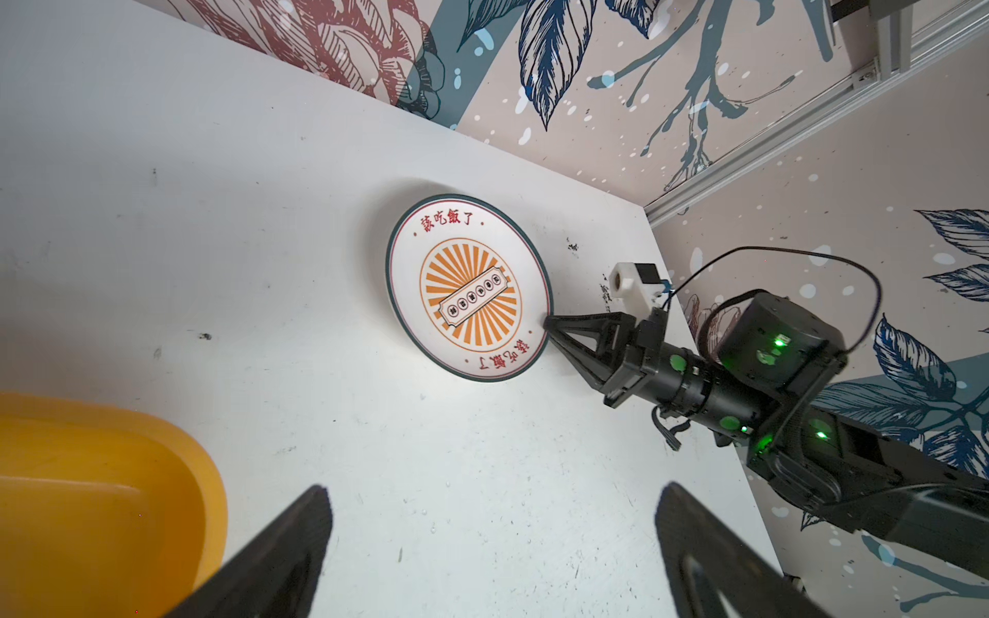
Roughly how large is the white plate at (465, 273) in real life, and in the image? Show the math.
Actual size ≈ 17.9 cm
Edge pixels: (414, 206), (523, 370)
Apparent size = √((523 - 414)² + (370 - 206)²) = 197 px
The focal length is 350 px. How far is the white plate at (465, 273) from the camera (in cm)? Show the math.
Depth = focal length × actual size / apparent size = 350 × 17.9 / 197 = 31.8 cm
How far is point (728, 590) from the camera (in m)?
0.07
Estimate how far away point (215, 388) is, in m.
0.22
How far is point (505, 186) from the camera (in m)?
0.49
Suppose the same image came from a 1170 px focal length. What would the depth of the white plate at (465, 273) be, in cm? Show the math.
Depth = focal length × actual size / apparent size = 1170 × 17.9 / 197 = 106.3 cm
